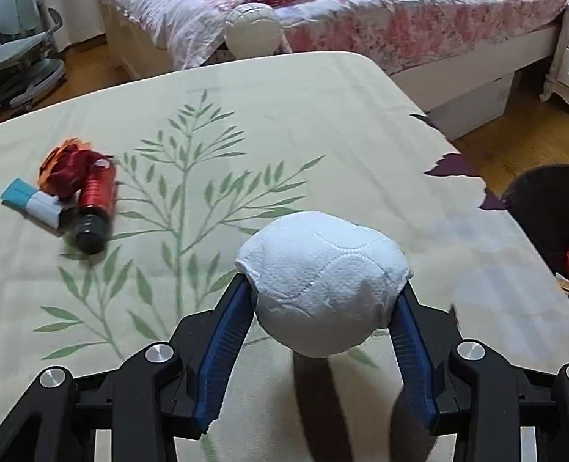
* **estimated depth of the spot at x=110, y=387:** 73 millimetres
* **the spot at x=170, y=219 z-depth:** 226 millimetres
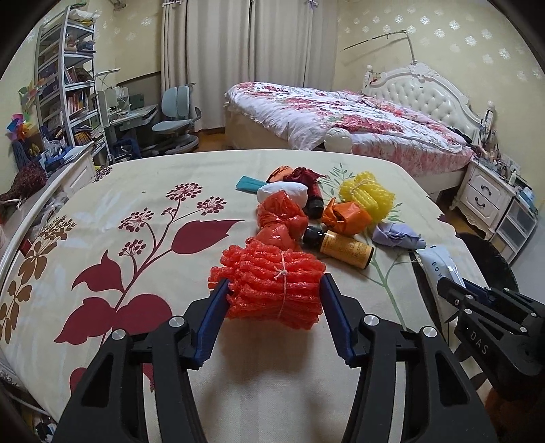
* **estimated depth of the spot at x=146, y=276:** 181 millimetres
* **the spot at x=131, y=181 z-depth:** 336 millimetres
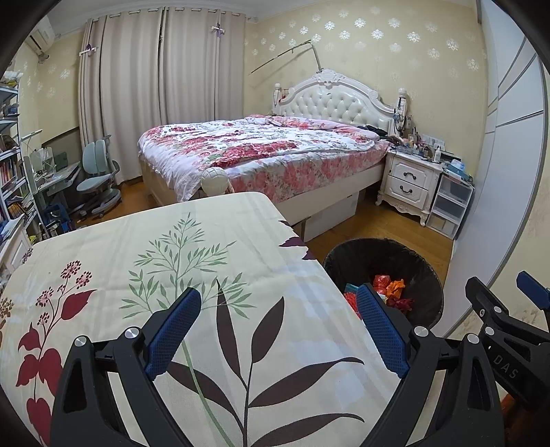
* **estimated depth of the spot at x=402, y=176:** 1600 millimetres
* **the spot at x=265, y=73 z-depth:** 2705 millimetres
